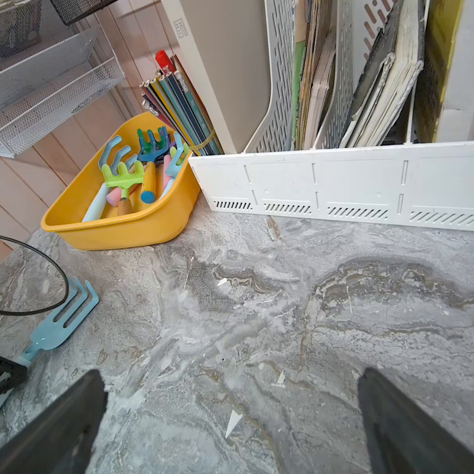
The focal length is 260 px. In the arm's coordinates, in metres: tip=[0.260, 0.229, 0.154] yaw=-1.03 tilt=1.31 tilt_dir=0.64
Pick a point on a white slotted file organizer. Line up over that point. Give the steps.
White slotted file organizer: at (458, 185)
Spot straight below the gripper: (304, 464)
Offset right in the picture: about 0.176 m
Offset up in the picture: about 0.165 m
Picture right, in the arm's axes = (cos(yaw), sin(yaw)) = (cos(-1.03), sin(-1.03)) = (0.515, -0.857)
Picture up, in the arm's axes = (-sin(yaw), cos(yaw)) = (0.857, 0.515)
Move = offset right * picture right + offset up * picture up = 0.176 * (0.515, -0.857) + 0.165 * (0.857, 0.515) = (0.232, -0.066) m
New position = tip + move = (0.260, 0.229) + (0.232, -0.066) = (0.492, 0.163) m
Distance to move = sqrt(0.232^2 + (-0.066)^2) = 0.241 m
Already lined up (within 0.02 m)? 0.241 >= 0.02, so no
